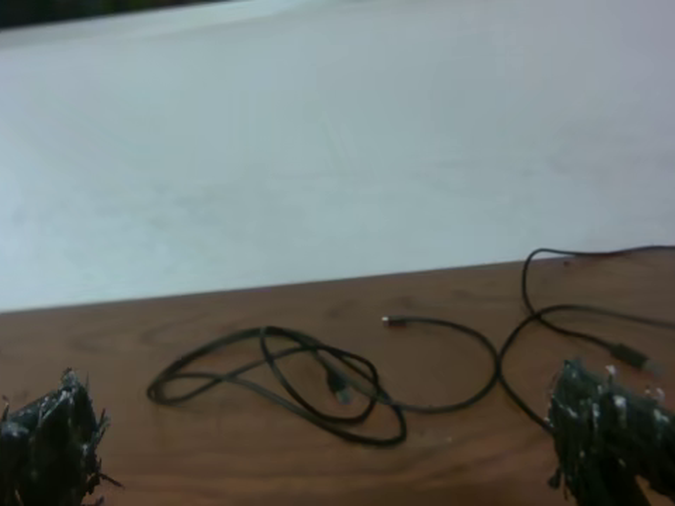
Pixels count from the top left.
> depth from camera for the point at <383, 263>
Depth: 66.1cm.
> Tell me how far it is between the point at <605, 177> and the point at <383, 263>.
They're about 32.0cm apart.
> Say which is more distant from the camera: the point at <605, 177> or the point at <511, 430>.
The point at <605, 177> is more distant.
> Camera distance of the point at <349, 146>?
Its depth is about 59.4cm.
